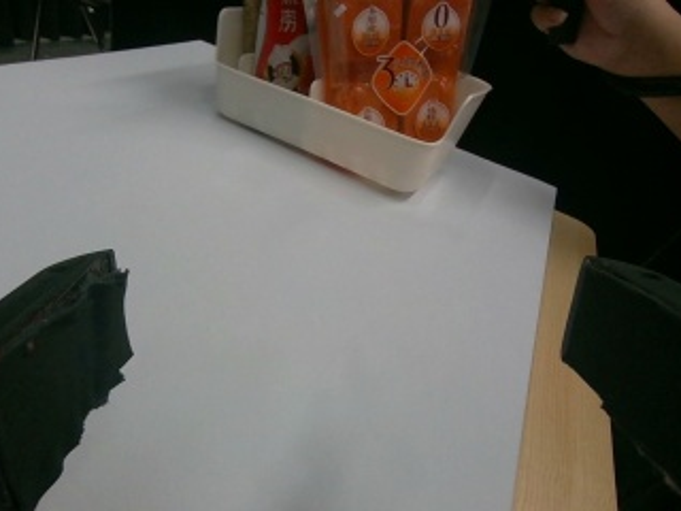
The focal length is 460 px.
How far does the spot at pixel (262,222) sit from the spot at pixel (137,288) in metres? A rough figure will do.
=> Estimated: 0.11 m.
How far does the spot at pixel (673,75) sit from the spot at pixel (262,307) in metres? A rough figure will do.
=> Estimated: 0.38 m.
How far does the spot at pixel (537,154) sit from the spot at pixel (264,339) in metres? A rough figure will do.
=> Estimated: 0.56 m.
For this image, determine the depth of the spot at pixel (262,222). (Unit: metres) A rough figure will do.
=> About 0.32 m from the camera.
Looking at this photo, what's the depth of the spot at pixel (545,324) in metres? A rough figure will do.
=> 0.35 m.
